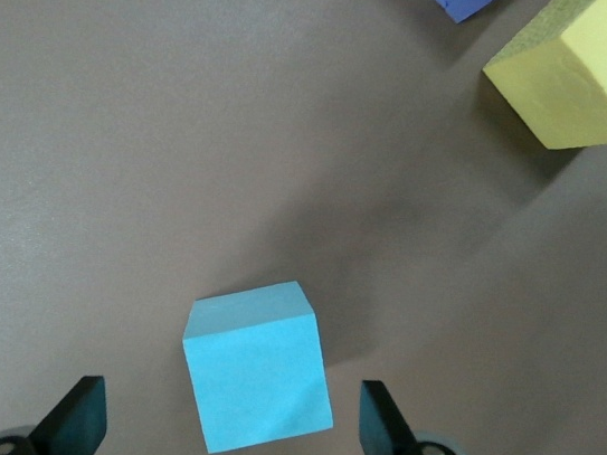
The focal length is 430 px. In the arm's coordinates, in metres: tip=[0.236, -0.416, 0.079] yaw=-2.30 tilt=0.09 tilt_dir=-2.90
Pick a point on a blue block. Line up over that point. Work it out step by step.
Blue block: at (250, 343)
Spot straight below the gripper: (232, 365)
Gap right in the image ≈ 0.008 m
Gap up in the image ≈ 0.010 m
Image right, in the arm's axes = (cos(yaw), sin(yaw)) = (cos(-2.30), sin(-2.30)) = (-0.666, -0.746)
Image up, in the arm's axes = (-sin(yaw), cos(yaw)) = (0.746, -0.666)
Move = gap right × image right + gap up × image up = 0.008 × (-0.666, -0.746) + 0.010 × (0.746, -0.666) = (0.002, -0.013) m
Target = tip + move = (0.236, -0.416) + (0.002, -0.013) = (0.238, -0.429) m
Length of the move = √(0.002² + (-0.013)²) = 0.013 m
Already lined up (within 0.02 m)? 0.013 < 0.02, so yes
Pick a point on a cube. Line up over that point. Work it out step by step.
Cube: at (553, 73)
Spot straight below the gripper: (232, 365)
Gap right in the image ≈ 0.156 m
Gap up in the image ≈ 0.130 m
Image right, in the arm's axes = (cos(yaw), sin(yaw)) = (cos(-2.30), sin(-2.30)) = (-0.666, -0.746)
Image up, in the arm's axes = (-sin(yaw), cos(yaw)) = (0.746, -0.666)
Move = gap right × image right + gap up × image up = 0.156 × (-0.666, -0.746) + 0.130 × (0.746, -0.666) = (-0.007, -0.203) m
Target = tip + move = (0.236, -0.416) + (-0.007, -0.203) = (0.229, -0.619) m
Length of the move = √((-0.007)² + (-0.203)²) = 0.203 m
Already lined up (within 0.02 m)? 0.203 ≥ 0.02, so no
